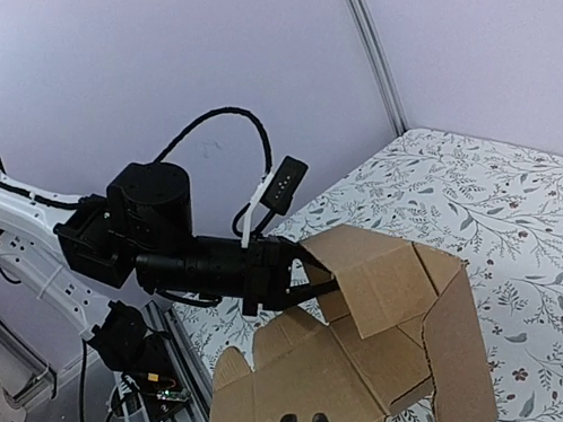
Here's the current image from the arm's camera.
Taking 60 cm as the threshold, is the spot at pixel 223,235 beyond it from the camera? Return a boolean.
True
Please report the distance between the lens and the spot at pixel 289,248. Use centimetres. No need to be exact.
Roughly 34 cm.
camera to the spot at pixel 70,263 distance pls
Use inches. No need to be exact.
It's about 14 in away.
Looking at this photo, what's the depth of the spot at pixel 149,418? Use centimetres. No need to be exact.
Around 50 cm.
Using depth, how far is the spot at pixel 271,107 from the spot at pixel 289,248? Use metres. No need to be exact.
0.51 m or so.
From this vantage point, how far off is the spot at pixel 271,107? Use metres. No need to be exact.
It's roughly 0.79 m from the lens.
